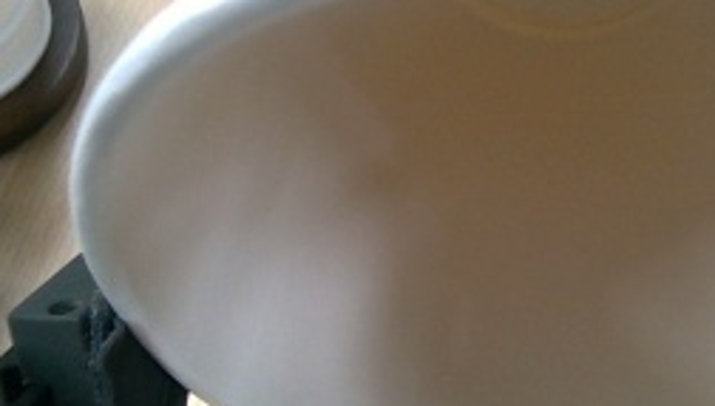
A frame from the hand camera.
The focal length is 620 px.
What's the camera's distance to pixel (9, 95)? Give it in m. Reply in plain English.
The distance between the lens and pixel (9, 95) is 0.200 m.
Please estimate how far pixel (1, 46) lies from pixel (9, 95). Give it in m. Reply in plain English.
Taking depth into account, pixel (1, 46) and pixel (9, 95) are 0.017 m apart.
Pixel (95, 7) from pixel (24, 163), distance? Give it in m. Reply in plain English.
In the real scene, pixel (95, 7) and pixel (24, 163) are separated by 0.067 m, point to point.
Work out whether pixel (24, 163) or pixel (95, 7) is the more distant one. Reply in plain English.
Between pixel (24, 163) and pixel (95, 7), the greater distance from the camera belongs to pixel (95, 7).
